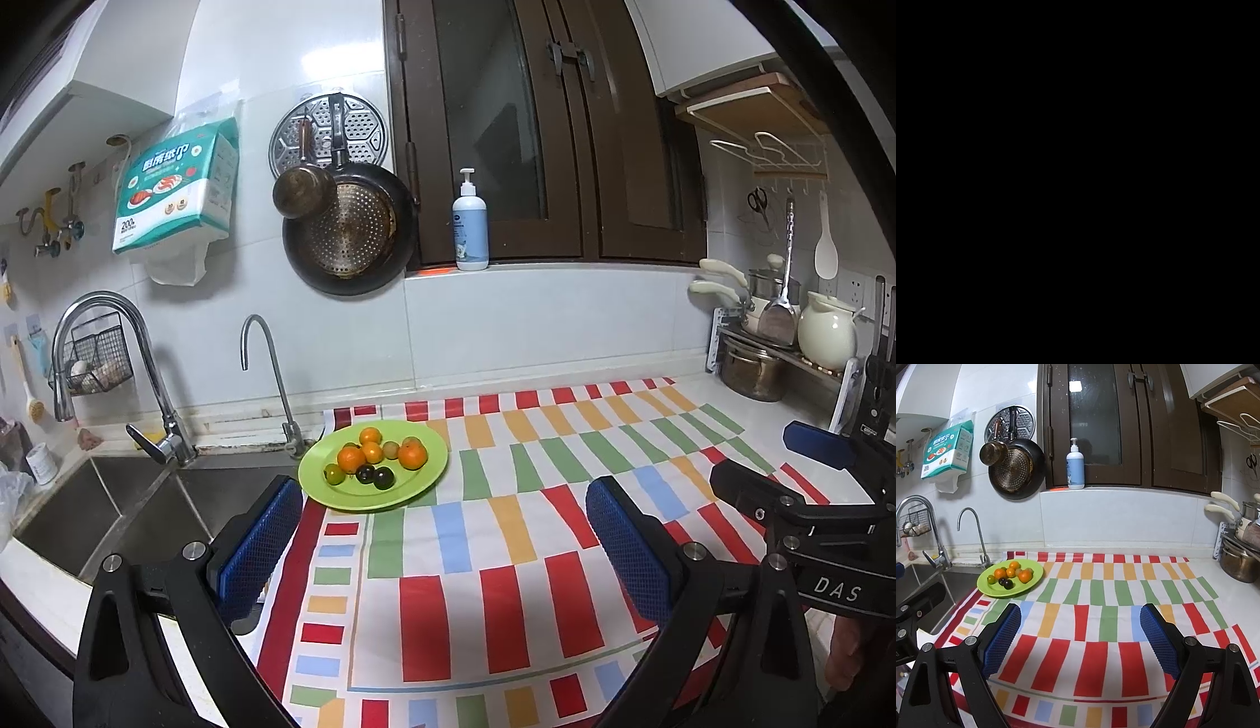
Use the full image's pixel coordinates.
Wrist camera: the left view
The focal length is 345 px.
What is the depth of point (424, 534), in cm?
36.0
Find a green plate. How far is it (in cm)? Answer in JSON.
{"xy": [427, 485], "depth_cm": 41.5}
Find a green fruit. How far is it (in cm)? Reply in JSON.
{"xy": [335, 474], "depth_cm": 43.9}
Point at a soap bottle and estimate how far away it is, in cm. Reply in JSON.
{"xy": [468, 224], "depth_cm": 54.5}
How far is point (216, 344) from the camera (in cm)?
56.5
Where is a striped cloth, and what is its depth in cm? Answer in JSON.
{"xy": [504, 538], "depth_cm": 34.3}
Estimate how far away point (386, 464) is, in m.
0.485
